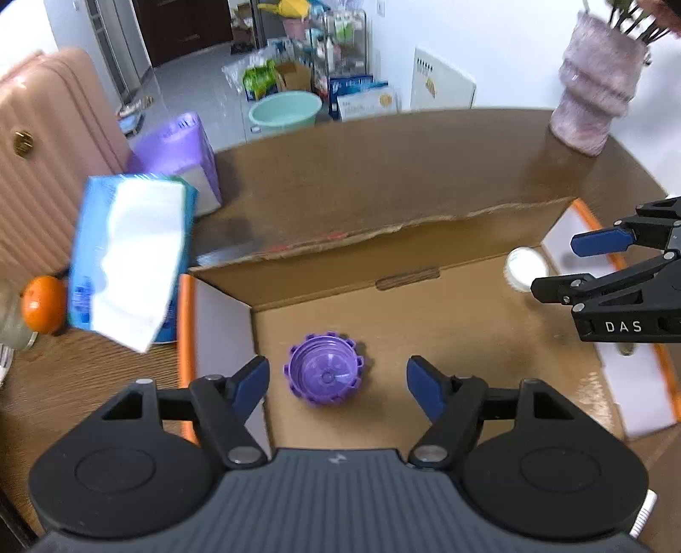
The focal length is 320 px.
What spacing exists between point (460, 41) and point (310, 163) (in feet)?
3.159

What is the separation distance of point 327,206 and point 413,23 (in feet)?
4.260

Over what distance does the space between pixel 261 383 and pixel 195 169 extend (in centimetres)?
24.0

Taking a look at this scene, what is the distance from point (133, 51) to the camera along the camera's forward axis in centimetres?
246.4

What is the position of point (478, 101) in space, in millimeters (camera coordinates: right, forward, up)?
(479, 888, 629)

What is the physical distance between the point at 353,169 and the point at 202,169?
0.553ft

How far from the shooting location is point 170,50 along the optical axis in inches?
114.76

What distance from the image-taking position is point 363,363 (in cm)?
23.1

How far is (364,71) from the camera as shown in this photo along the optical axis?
1.598m

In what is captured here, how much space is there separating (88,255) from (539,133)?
0.619 metres

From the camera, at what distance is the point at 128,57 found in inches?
90.54

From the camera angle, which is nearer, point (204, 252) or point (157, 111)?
point (204, 252)

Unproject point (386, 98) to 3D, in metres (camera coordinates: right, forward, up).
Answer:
(0.239, 1.401, 0.935)

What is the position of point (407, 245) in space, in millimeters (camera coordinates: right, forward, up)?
(53, 239, 29)

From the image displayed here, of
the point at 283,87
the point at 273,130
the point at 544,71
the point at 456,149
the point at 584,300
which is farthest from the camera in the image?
the point at 283,87

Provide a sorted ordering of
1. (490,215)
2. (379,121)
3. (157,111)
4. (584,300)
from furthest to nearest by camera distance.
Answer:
(157,111) → (379,121) → (490,215) → (584,300)

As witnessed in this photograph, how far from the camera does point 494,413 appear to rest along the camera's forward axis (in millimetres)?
86

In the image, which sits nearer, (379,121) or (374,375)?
(374,375)

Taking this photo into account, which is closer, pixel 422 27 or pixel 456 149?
pixel 456 149

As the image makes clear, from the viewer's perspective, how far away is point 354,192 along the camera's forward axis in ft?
1.081

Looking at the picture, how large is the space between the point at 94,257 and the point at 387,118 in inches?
15.94

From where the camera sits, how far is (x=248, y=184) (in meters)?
0.345

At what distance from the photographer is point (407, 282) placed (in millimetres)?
265
